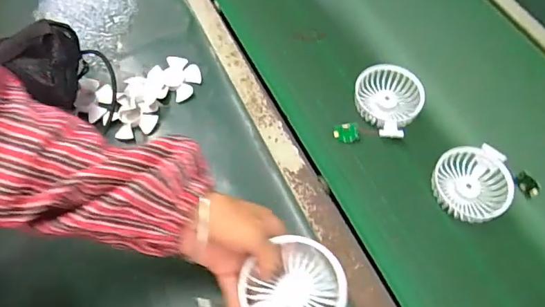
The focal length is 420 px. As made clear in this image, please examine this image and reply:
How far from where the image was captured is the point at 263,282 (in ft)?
1.28

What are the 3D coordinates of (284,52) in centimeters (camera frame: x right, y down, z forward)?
(1.8, -15.2, 63.0)

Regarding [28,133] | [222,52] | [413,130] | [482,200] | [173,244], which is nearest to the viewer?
[28,133]

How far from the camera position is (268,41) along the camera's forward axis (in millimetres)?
655

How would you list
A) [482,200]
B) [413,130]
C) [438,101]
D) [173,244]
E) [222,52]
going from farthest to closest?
[438,101], [222,52], [413,130], [482,200], [173,244]

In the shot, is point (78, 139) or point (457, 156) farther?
point (457, 156)

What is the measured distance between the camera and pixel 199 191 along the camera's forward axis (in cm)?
34.2

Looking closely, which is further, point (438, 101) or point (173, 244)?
point (438, 101)

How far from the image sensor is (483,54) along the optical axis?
63.9 cm

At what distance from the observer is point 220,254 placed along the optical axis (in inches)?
15.14

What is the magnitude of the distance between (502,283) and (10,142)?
1.610 feet

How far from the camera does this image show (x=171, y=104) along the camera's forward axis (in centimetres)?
57.4

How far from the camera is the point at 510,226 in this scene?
0.47 metres

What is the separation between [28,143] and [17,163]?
1.6 cm

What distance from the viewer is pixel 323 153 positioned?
55.0 centimetres

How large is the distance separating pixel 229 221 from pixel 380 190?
24.1cm

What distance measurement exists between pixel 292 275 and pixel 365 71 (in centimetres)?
29.9

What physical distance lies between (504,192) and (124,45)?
547 mm

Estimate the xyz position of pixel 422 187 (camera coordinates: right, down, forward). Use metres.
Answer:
(0.183, 0.041, 0.511)

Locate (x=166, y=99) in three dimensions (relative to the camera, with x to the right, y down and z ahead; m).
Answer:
(-0.145, -0.073, 0.575)

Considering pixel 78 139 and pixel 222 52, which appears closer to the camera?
pixel 78 139

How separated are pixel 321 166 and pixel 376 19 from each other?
0.29m

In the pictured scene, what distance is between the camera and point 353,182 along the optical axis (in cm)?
53.0
